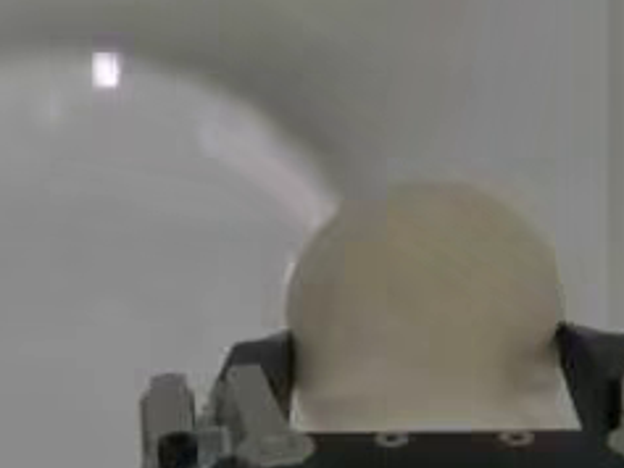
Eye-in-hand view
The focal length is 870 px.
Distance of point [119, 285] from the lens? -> ~437 millimeters
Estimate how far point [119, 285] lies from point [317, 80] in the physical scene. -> ~148 millimeters
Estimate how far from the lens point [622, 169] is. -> ~537 millimeters
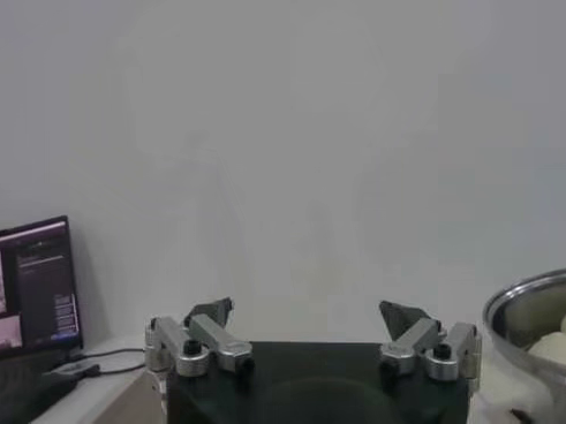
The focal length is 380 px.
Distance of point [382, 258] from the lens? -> ~666 millimeters
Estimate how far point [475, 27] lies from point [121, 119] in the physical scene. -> ~672 millimeters
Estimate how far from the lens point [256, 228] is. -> ~706 millimeters
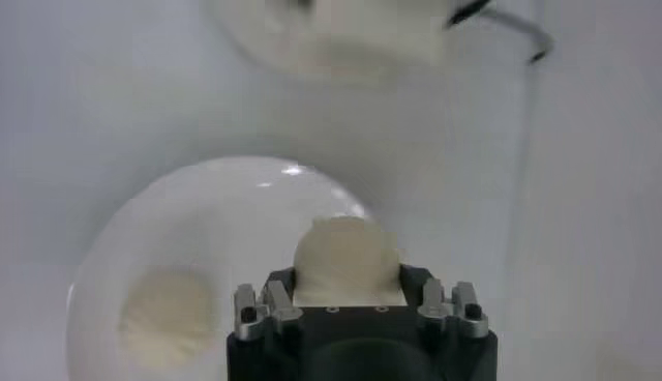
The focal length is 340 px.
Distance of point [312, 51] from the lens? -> ~372 millimeters
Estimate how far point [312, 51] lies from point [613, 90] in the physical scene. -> ~464 millimeters
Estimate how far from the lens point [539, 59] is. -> ~467 millimeters
